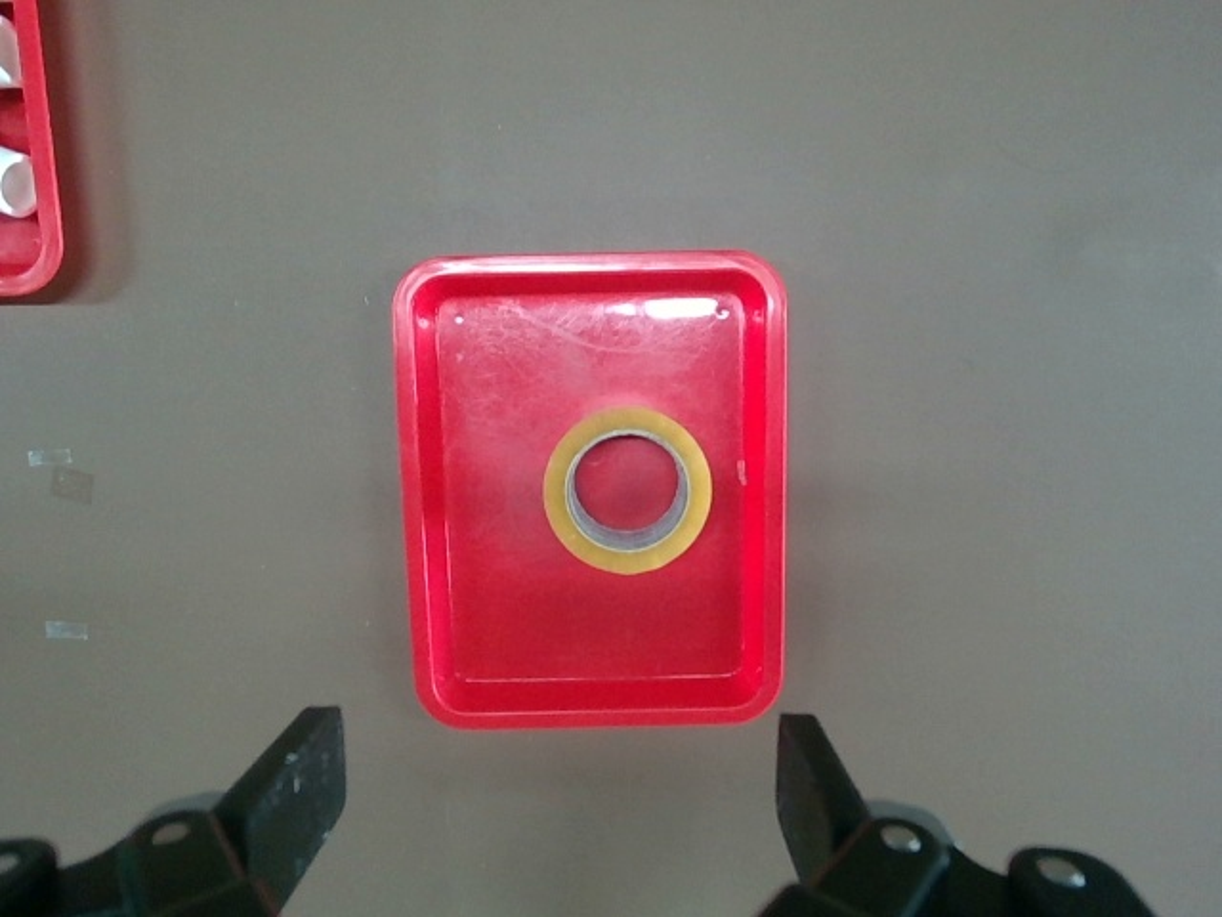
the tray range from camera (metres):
0.551
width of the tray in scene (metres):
0.266
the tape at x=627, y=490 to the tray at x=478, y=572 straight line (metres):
0.127
